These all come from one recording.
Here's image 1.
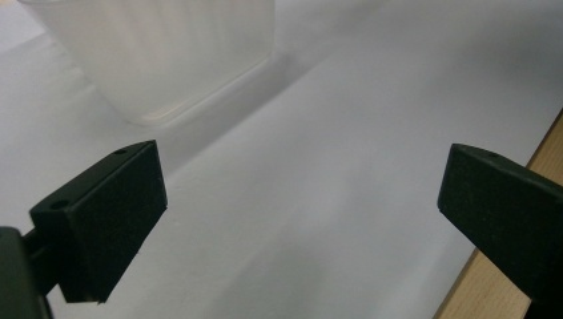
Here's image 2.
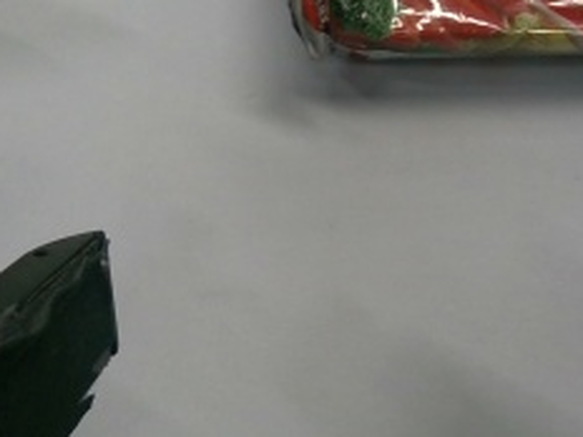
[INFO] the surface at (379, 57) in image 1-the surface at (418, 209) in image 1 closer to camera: The surface at (418, 209) in image 1.
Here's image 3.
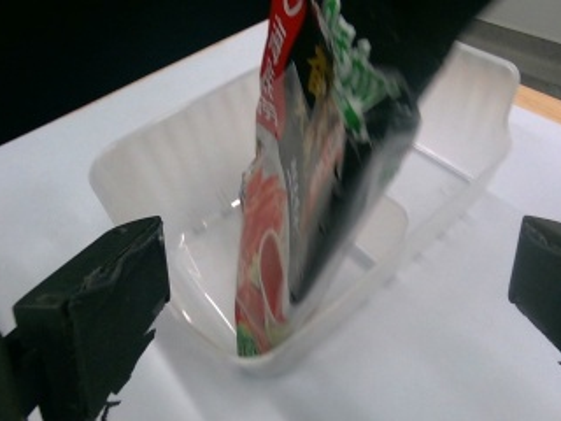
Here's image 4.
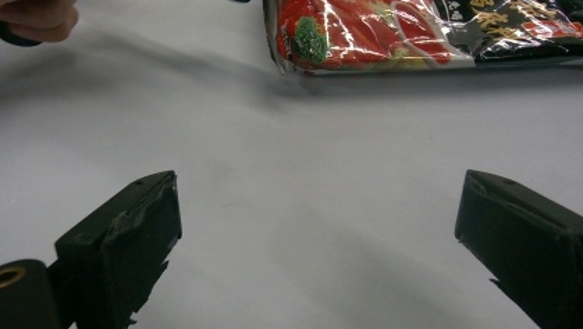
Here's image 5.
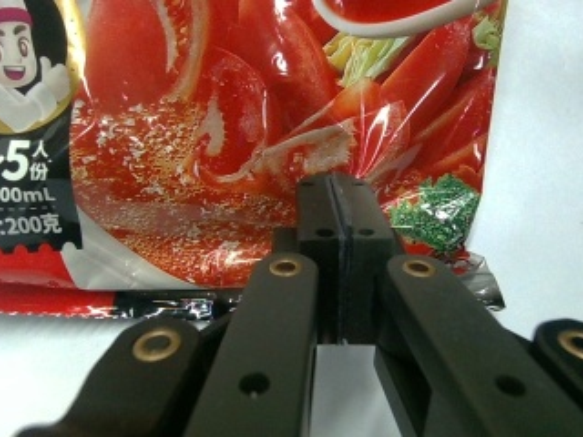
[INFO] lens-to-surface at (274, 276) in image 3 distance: 16.3 centimetres.
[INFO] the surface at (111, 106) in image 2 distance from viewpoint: 18.4 centimetres.
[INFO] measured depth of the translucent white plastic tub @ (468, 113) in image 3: 27.1 centimetres.
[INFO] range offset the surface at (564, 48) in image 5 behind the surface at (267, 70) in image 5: 7.4 centimetres.
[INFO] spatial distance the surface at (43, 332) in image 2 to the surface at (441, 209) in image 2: 11.3 centimetres.
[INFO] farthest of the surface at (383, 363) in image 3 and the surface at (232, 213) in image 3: The surface at (232, 213) in image 3.
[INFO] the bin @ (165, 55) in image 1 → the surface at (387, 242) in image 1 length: 16.4 centimetres.
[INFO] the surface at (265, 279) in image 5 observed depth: 7.0 centimetres.
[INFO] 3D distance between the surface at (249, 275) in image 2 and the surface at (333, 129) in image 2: 5.5 centimetres.
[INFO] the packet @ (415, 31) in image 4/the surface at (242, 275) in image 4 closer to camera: The surface at (242, 275) in image 4.
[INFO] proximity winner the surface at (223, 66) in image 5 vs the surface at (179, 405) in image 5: The surface at (179, 405) in image 5.
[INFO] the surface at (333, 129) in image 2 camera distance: 17.2 centimetres.
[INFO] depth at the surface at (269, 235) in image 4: 13.8 centimetres.
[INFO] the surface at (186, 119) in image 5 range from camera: 10.2 centimetres.
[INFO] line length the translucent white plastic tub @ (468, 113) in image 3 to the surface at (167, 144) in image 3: 21.5 centimetres.
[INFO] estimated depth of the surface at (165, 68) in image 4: 19.7 centimetres.
